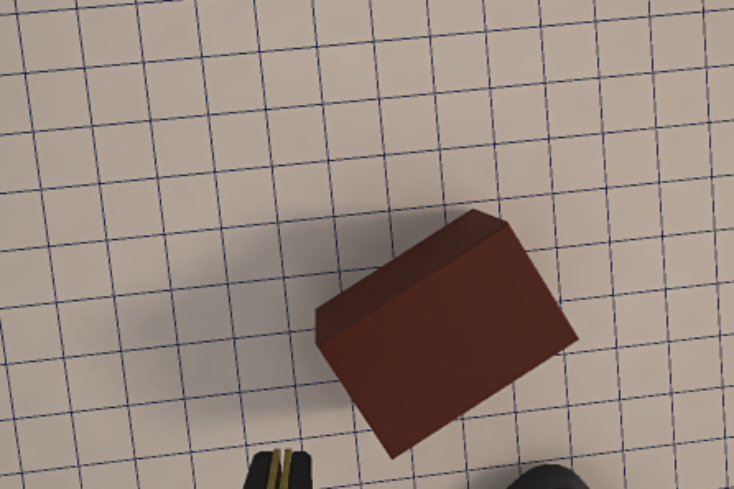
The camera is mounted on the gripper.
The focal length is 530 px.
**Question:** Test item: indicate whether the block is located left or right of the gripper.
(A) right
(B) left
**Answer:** A

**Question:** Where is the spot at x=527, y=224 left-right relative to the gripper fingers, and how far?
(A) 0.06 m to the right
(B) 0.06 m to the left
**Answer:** A

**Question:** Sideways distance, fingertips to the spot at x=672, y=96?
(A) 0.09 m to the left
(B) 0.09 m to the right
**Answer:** B

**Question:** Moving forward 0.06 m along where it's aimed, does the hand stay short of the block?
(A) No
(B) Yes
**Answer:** A

